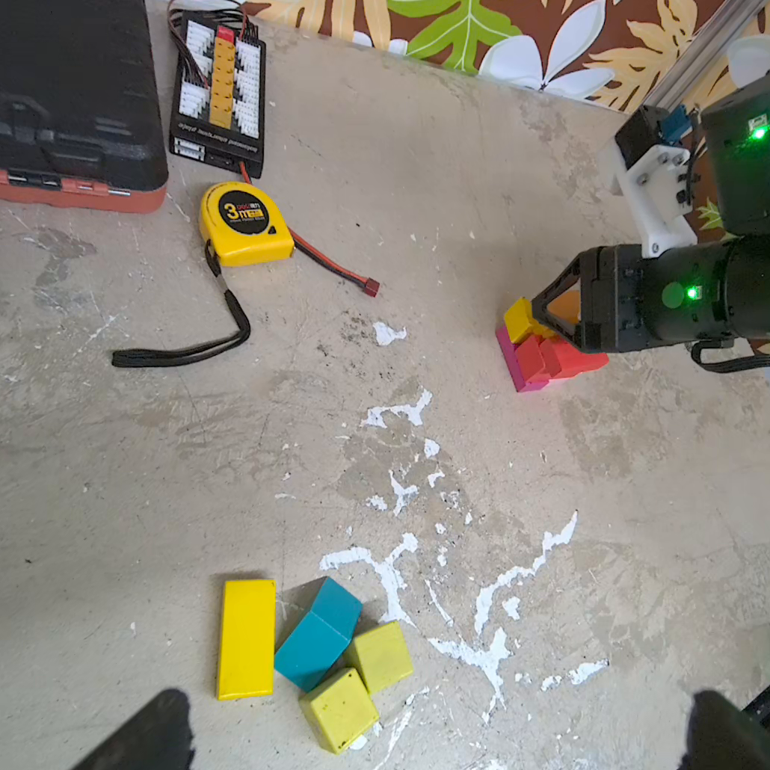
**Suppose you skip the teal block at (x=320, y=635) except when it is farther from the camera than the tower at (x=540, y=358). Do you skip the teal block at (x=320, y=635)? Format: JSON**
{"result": "yes"}

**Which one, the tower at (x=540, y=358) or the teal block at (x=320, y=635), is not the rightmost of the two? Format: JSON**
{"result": "the teal block"}

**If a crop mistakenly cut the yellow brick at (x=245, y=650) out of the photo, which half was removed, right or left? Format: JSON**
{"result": "left"}

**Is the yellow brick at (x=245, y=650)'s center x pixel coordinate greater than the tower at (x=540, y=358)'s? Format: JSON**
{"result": "no"}

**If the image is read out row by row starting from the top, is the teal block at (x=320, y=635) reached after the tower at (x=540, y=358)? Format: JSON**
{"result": "yes"}

